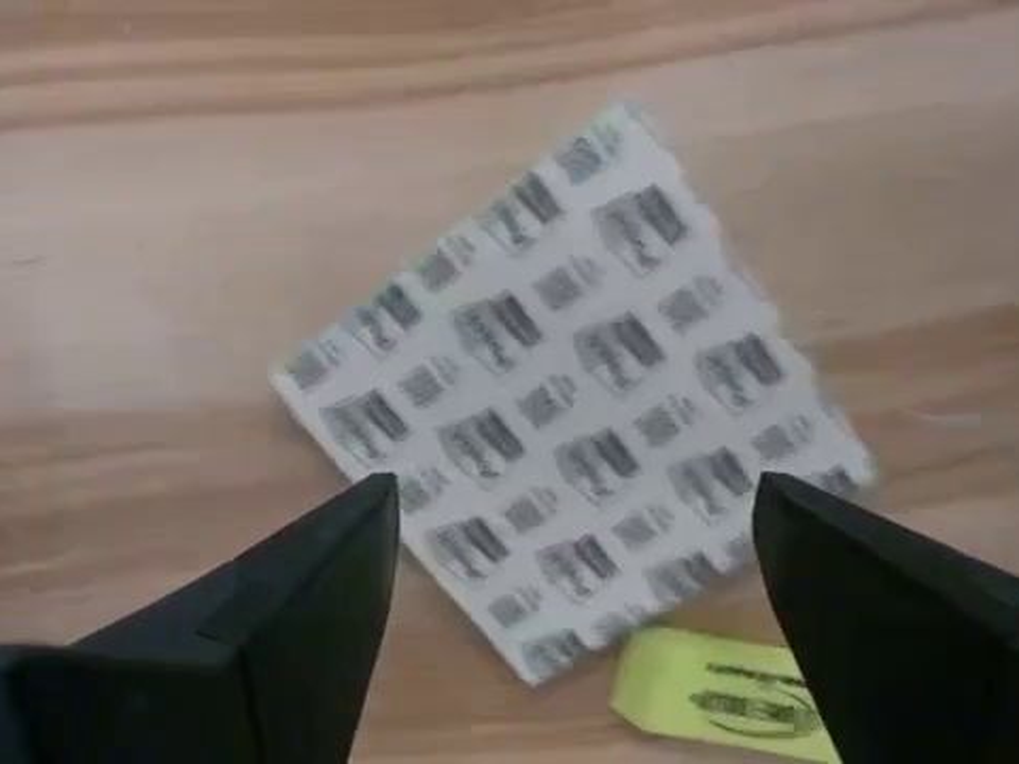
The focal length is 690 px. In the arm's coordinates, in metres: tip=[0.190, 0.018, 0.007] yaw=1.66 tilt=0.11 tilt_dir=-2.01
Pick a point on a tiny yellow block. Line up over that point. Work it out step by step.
Tiny yellow block: pixel (722, 690)
Going straight down, the gripper lands at: (584, 450)
Error right in the image ≈ 0.029 m
Error up in the image ≈ -0.050 m
Image right, in the arm's axes = (cos(yaw), sin(yaw)) = (cos(1.66), sin(1.66)) = (-0.089, 0.996)
Image up, in the arm's axes = (-sin(yaw), cos(yaw)) = (-0.996, -0.089)
Move = error right × image right + error up × image up = 0.029 × (-0.089, 0.996) + (-0.050) × (-0.996, -0.089) = (0.047, 0.033) m
Target = tip + move = (0.190, 0.018) + (0.047, 0.033) = (0.237, 0.051) m
Length of the move = √(0.047² + 0.033²) = 0.057 m
Already lined up (within 0.02 m)? 0.057 ≥ 0.02, so no
